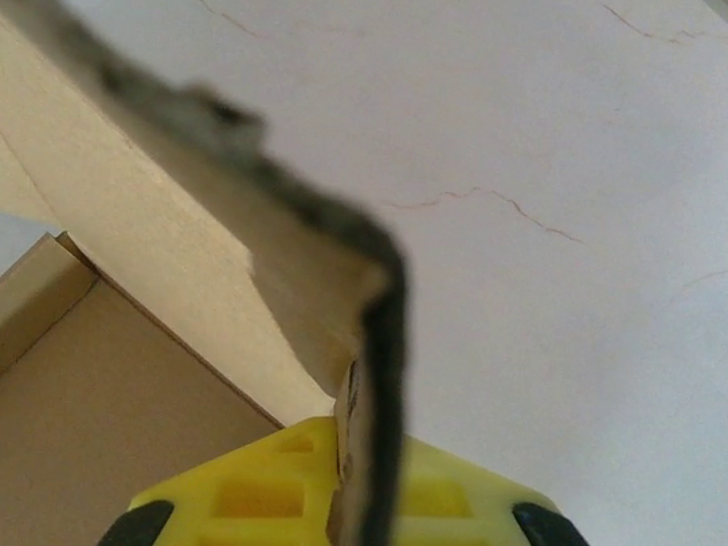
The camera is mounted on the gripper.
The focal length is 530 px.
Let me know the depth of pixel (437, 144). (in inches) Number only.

12.6

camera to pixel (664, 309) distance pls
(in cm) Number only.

32.2

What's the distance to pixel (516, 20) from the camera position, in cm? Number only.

35.2

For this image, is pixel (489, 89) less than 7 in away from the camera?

no

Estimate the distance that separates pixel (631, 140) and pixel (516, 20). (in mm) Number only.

110

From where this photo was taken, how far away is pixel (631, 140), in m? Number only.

0.346

